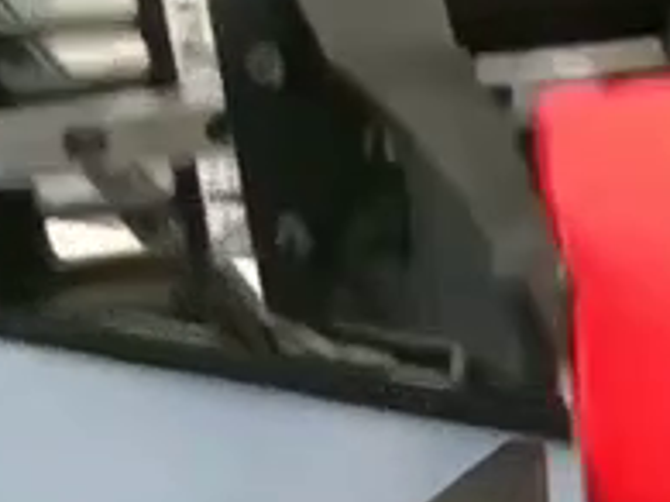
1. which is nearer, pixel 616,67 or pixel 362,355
pixel 616,67
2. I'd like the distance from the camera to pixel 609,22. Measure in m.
0.173 meters
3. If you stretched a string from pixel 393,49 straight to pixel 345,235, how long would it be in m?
0.035 meters
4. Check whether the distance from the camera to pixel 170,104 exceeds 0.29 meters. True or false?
false
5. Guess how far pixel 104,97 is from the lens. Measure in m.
0.189 meters
